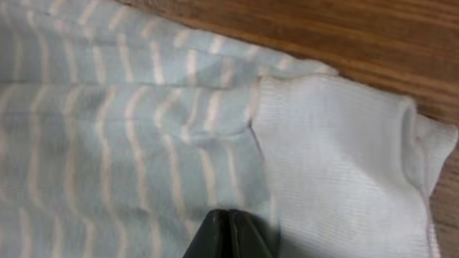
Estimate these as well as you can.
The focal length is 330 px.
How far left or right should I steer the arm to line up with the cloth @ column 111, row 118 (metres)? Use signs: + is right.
-0.036

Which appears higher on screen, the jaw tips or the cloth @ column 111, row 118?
the cloth @ column 111, row 118

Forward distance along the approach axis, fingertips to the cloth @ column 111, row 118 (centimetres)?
1.4

